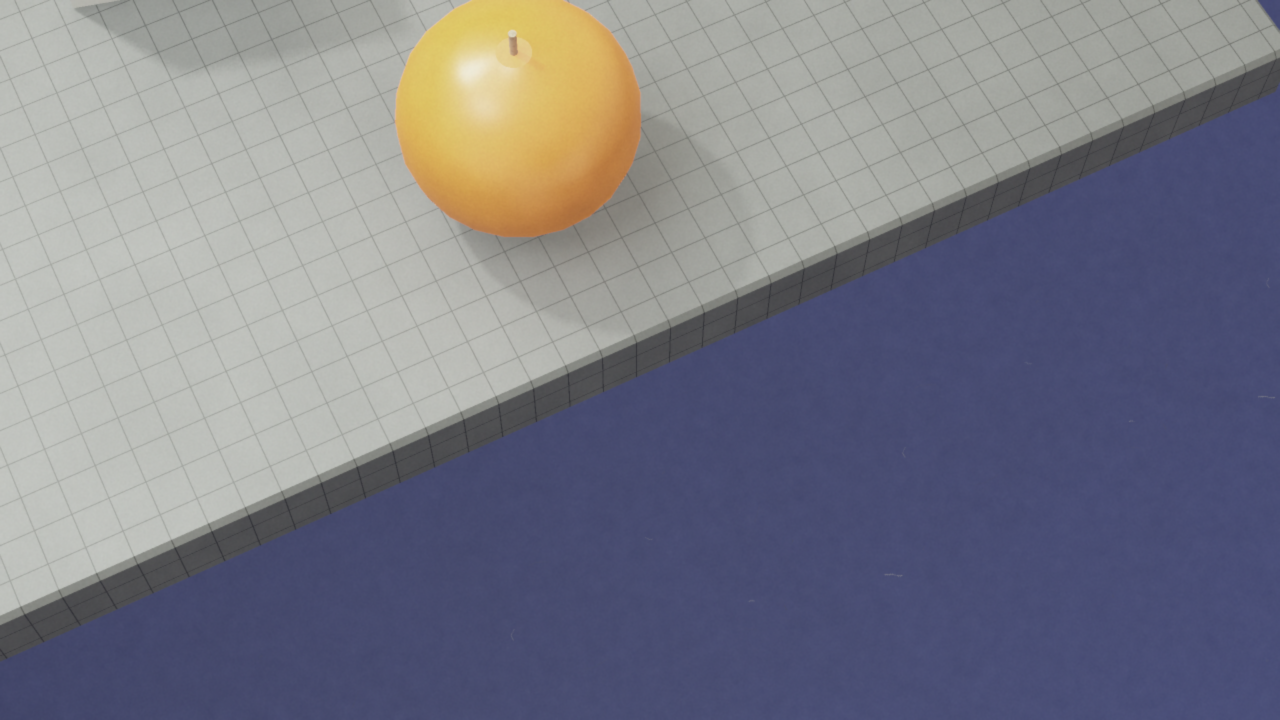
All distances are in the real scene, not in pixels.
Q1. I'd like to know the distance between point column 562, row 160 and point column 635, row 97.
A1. 0.037 m

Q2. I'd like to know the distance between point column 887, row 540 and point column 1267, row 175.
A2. 0.399 m

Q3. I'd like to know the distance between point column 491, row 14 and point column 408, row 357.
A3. 0.112 m

